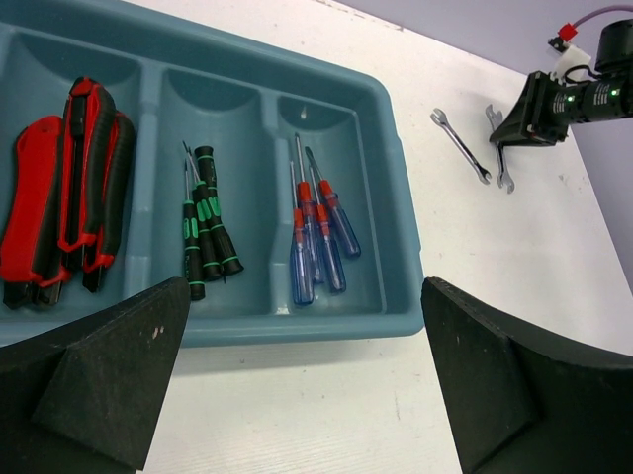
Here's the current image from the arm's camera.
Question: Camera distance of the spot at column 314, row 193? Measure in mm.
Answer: It's about 454 millimeters away.

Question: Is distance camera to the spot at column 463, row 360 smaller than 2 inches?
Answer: no

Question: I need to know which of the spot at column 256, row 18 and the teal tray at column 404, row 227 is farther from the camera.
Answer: The spot at column 256, row 18, by depth.

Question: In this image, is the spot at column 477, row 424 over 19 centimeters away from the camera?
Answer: no

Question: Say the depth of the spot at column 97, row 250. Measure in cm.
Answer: The camera is 31.1 centimeters from the spot at column 97, row 250.

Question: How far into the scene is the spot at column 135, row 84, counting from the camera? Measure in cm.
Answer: That's 36.7 centimeters.

